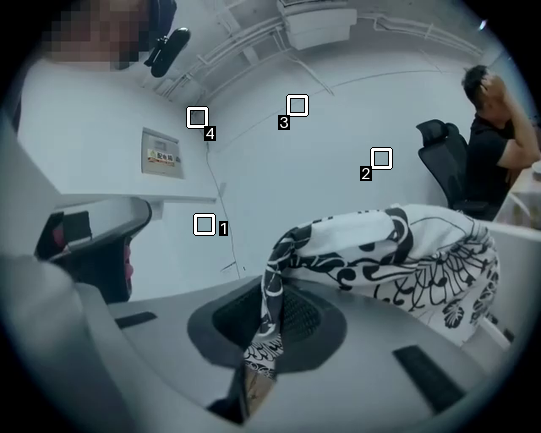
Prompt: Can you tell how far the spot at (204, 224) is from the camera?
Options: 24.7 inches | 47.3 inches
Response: 47.3 inches

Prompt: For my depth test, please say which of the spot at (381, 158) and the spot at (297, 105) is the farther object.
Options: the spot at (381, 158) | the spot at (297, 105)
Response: the spot at (297, 105)

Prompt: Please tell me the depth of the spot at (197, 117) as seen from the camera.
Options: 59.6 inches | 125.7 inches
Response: 59.6 inches

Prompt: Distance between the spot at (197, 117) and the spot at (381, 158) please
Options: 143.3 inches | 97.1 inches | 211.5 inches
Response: 97.1 inches

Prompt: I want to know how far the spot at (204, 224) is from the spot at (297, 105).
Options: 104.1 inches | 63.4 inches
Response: 63.4 inches

